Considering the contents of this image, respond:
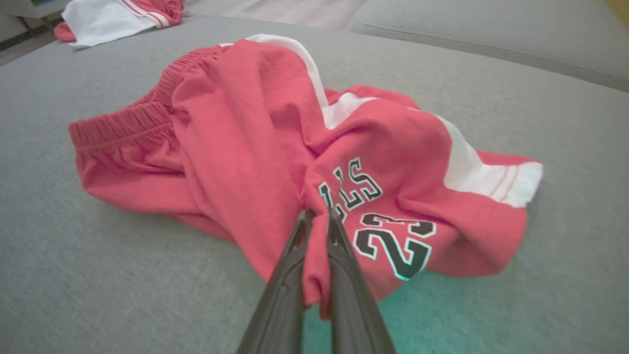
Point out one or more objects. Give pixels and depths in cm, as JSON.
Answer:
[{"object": "red shorts", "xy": [236, 128], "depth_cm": 12.4}, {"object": "printed lettering", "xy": [351, 185], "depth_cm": 11.9}]

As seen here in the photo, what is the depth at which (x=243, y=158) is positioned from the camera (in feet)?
0.38

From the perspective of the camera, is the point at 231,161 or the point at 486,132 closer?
the point at 231,161

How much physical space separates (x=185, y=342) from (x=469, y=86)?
282 millimetres

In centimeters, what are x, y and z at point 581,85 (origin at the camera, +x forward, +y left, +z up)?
(23.0, -27.1, 11.2)

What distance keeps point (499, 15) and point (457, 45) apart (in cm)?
10.2

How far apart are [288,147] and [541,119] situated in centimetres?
20.8

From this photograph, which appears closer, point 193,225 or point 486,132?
point 193,225

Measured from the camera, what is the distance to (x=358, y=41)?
28.7cm

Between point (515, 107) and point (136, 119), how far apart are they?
10.91 inches

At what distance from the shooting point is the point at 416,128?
116 millimetres

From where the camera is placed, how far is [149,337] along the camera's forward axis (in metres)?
0.12

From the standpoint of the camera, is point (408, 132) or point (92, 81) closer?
point (408, 132)

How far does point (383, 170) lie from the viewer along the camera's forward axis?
0.398 feet

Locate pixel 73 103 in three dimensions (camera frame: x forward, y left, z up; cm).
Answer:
(22.5, 23.5, 9.0)

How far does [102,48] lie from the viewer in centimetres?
30.4

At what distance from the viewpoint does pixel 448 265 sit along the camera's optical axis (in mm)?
118

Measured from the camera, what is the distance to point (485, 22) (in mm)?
399
